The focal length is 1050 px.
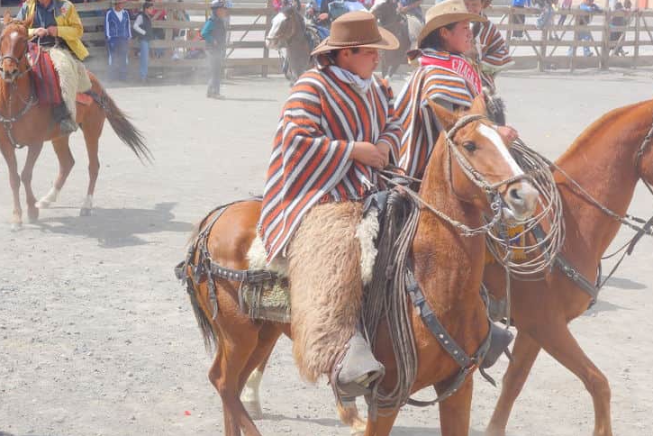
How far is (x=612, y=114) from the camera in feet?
18.7

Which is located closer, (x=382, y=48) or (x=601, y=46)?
(x=382, y=48)

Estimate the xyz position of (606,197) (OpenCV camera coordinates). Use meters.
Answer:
(1.45, -0.10, 5.55)

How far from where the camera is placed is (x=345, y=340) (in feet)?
13.8

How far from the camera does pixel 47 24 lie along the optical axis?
10.7m

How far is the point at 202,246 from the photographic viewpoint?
5.05 metres

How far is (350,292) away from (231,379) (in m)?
1.07

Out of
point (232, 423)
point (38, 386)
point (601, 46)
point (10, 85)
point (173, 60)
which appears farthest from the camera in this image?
point (601, 46)

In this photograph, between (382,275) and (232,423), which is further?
(232,423)

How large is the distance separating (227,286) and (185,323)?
2.57 meters

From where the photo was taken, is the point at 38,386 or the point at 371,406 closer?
the point at 371,406

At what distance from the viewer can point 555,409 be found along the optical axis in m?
6.19

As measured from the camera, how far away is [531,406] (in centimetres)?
622

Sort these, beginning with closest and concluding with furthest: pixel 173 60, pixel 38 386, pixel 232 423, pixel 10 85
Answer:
pixel 232 423 → pixel 38 386 → pixel 10 85 → pixel 173 60

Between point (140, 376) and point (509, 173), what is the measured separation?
3200 millimetres

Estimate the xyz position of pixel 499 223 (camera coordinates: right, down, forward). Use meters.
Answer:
(0.67, 0.02, 4.13)

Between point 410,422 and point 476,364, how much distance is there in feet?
5.81

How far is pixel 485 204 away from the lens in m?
4.14

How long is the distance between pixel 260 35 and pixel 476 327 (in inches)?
982

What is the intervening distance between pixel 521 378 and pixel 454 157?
1.85 metres

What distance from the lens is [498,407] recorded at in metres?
5.51

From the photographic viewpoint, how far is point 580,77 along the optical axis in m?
26.2

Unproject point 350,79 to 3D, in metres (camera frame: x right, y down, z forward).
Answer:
(0.11, -0.61, 4.66)
